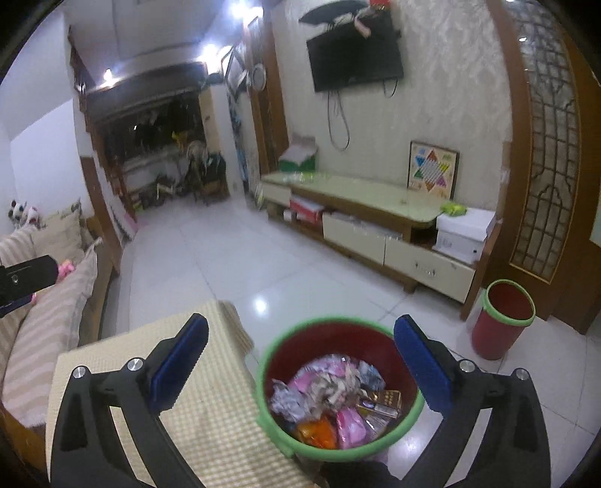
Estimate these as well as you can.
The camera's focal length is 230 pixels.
i need the depth for the point at (396, 240) Answer: In this image, the depth of the point at (396, 240) is roughly 1.04m.
Tell me how far it is between the point at (203, 213) and the point at (245, 157). Answer: Measured in 3D, the distance from the point at (203, 213) to the point at (245, 157) is 1.00m.
So how far is the point at (292, 269) from the point at (396, 240)? Answer: The point at (292, 269) and the point at (396, 240) are 0.65m apart.
